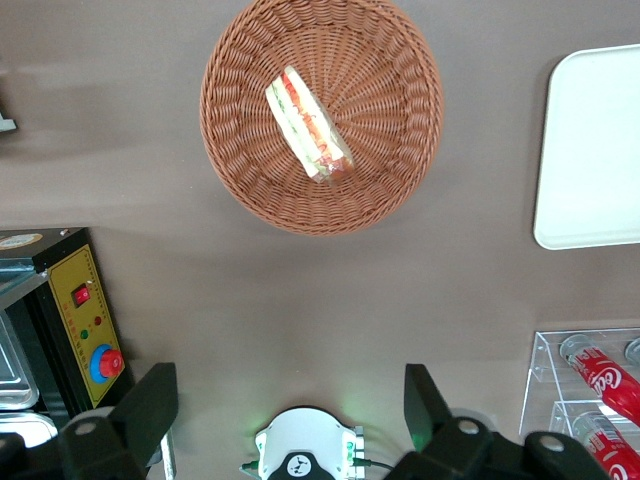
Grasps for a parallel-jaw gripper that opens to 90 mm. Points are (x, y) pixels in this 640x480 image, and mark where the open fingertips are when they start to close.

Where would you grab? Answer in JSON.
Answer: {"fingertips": [[282, 157], [345, 122]]}

